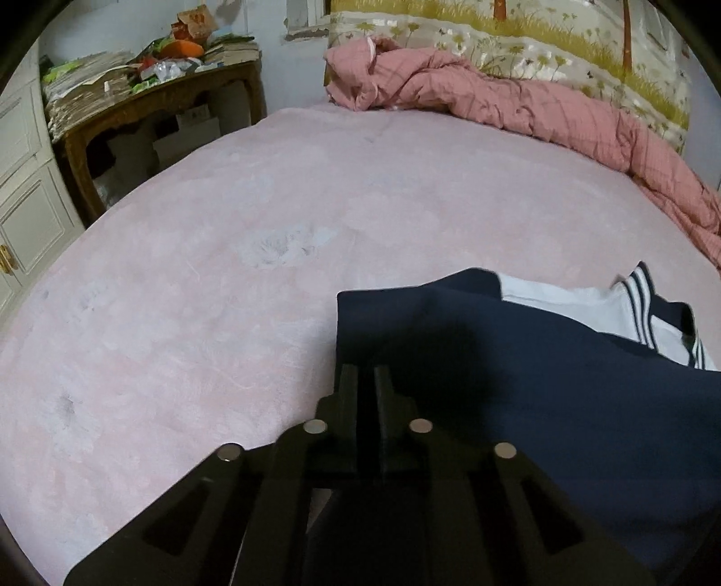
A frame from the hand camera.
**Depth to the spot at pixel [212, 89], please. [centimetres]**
~75.0 centimetres

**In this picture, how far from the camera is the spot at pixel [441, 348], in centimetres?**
~12.7 centimetres

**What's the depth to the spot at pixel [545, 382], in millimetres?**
~116 millimetres

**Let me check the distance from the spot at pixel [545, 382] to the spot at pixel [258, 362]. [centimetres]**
~15.4 centimetres

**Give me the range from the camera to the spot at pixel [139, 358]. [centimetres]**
~13.7 centimetres

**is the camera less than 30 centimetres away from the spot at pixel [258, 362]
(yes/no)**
yes

